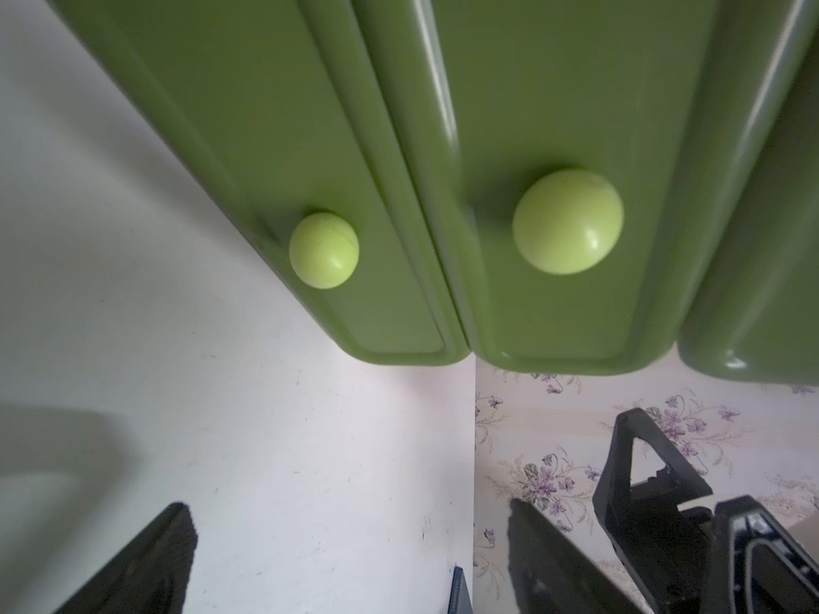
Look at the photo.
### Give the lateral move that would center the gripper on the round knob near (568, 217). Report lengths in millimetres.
50 to the right

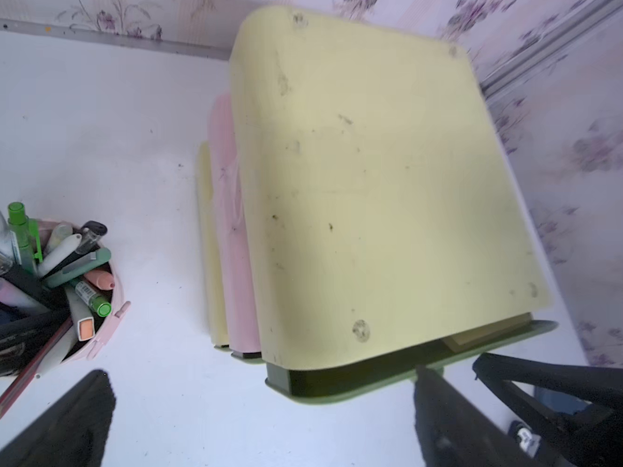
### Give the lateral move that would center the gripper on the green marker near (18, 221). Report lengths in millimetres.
158 to the left

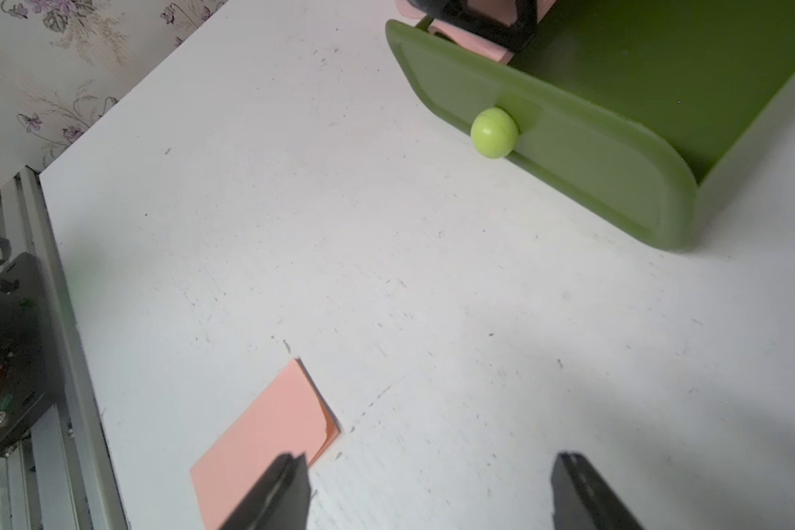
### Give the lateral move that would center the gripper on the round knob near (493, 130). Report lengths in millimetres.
34 to the right

